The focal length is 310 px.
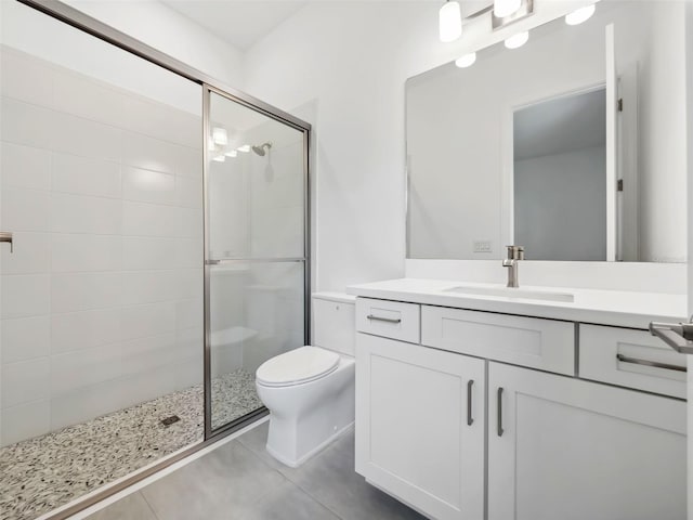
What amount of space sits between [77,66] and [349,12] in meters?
1.68

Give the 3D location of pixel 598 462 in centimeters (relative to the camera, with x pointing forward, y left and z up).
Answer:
(81, -65, -52)

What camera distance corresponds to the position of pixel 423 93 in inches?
67.7

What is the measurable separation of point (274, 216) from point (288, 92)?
1060mm

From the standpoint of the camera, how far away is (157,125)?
2219 mm

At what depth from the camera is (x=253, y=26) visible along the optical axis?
251cm

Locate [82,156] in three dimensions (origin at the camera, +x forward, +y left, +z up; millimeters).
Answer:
(1879, 1577, 618)

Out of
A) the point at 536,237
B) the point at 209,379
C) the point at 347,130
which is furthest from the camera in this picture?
the point at 347,130

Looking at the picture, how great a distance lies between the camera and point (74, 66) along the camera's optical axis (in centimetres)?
185

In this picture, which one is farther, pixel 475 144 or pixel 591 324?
pixel 475 144

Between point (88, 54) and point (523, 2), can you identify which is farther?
point (88, 54)

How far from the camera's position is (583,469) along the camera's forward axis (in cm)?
82

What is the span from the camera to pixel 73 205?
6.06 feet

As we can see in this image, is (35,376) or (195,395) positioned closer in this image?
(35,376)

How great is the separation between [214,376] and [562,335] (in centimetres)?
172

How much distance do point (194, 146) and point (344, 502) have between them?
2.45m

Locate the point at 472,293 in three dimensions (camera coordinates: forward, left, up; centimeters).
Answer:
(132, -53, -14)

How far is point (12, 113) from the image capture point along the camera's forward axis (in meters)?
1.63

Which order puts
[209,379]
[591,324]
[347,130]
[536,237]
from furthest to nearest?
1. [347,130]
2. [209,379]
3. [536,237]
4. [591,324]

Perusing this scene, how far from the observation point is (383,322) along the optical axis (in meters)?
1.22

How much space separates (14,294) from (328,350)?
1.70 m

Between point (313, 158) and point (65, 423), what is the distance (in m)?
2.23

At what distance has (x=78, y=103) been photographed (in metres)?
1.86
